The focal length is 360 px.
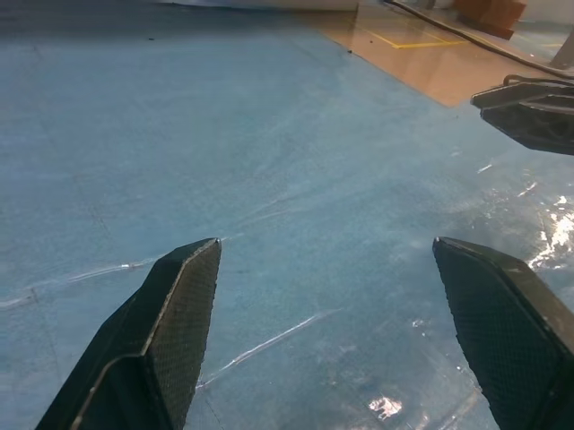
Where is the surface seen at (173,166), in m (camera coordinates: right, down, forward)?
(-0.071, -0.033, 0.219)

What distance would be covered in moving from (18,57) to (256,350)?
0.313m

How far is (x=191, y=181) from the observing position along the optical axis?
0.212m

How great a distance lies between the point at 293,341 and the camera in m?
0.149

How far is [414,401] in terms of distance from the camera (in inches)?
5.54

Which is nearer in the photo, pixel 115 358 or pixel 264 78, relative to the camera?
pixel 115 358

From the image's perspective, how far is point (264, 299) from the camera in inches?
6.37

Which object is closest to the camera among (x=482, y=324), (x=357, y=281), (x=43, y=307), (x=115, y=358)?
(x=115, y=358)

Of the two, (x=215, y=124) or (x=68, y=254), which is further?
(x=215, y=124)

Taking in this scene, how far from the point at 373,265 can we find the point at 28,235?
17.0cm

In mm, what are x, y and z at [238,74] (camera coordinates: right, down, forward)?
(-48, -142, 345)

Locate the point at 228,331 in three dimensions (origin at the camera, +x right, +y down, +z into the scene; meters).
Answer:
(-0.025, 0.047, 0.146)

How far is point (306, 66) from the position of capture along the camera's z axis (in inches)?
15.69

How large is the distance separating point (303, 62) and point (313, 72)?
0.089 ft

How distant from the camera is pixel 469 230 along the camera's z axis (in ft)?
0.765

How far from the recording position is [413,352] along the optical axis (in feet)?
0.515

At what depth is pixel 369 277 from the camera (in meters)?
0.184

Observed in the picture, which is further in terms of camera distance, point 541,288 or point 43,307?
point 43,307

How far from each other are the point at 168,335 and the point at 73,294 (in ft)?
0.335

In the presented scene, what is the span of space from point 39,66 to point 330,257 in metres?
0.281

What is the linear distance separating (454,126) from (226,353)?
0.325 m

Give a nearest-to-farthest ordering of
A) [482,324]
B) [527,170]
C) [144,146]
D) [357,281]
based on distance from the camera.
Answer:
[482,324] → [357,281] → [144,146] → [527,170]

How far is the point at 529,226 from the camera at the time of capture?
0.827 ft
